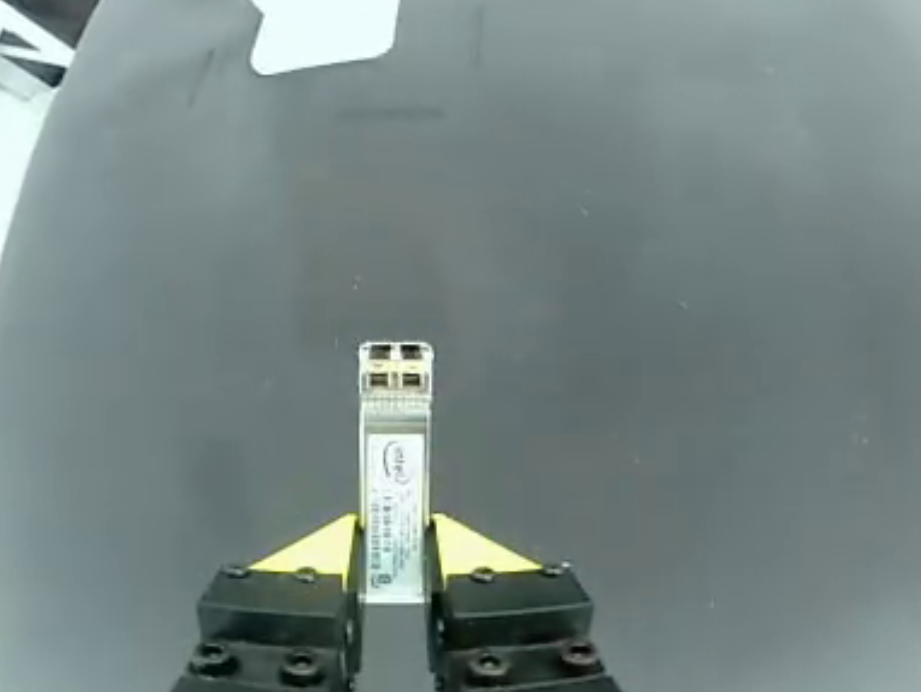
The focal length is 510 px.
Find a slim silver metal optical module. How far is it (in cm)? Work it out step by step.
Pixel: (394, 367)
Opposite edges: (360, 471), (430, 471)
Size in pixels = 430 − 360 = 70 px
Actual size ≈ 1.6 cm
Distance from the camera = focal length × actual size ÷ size in pixels = 510 × 1.6 ÷ 70 = 11.7 cm
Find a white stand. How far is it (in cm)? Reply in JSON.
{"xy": [333, 18], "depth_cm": 23.3}
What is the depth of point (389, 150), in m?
0.212
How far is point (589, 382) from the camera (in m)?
0.170
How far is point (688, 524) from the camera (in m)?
0.149
